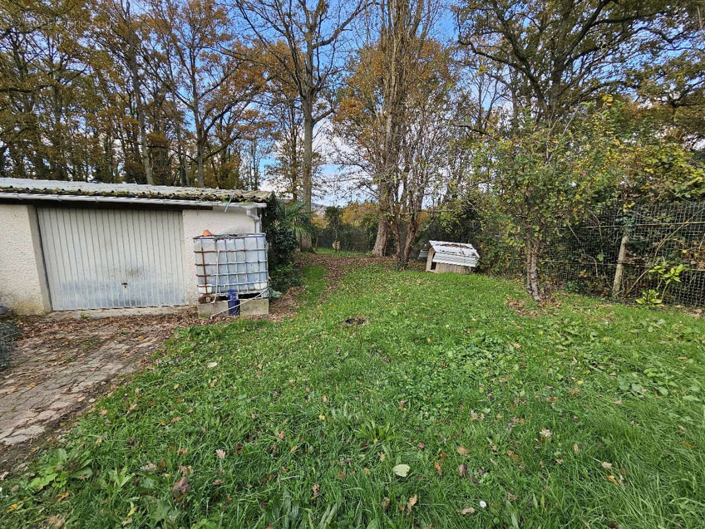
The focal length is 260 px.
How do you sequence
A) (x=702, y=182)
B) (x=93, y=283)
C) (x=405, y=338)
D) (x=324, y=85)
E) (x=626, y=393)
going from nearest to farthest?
(x=626, y=393) < (x=405, y=338) < (x=702, y=182) < (x=93, y=283) < (x=324, y=85)

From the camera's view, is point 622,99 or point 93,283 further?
point 622,99

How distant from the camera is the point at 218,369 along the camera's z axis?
3279 mm

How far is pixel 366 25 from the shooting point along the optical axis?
949 cm

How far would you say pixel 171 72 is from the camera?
564 inches

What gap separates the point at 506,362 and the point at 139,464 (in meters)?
3.59

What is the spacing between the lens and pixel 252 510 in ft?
5.19

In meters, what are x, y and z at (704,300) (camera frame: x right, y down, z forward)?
(6.25, 0.64, 4.54)

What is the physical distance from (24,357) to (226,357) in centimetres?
295

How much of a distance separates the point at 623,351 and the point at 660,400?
2.92 ft

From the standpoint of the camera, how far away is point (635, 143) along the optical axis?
16.8ft

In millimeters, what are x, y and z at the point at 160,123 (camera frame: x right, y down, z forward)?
(-12434, -9154, 16594)

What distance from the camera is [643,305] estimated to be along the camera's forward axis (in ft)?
15.7

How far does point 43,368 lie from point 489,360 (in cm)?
577

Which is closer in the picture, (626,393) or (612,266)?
(626,393)

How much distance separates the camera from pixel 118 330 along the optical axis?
4766 mm

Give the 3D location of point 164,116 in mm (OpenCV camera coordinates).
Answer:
(-11944, -9408, 16219)

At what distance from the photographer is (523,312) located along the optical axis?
4660 mm

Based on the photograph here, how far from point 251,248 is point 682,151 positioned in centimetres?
850

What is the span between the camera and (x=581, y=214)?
18.1ft

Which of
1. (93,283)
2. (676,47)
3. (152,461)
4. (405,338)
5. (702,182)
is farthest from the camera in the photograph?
(676,47)

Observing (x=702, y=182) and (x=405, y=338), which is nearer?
(x=405, y=338)

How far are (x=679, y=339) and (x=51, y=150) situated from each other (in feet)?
69.1
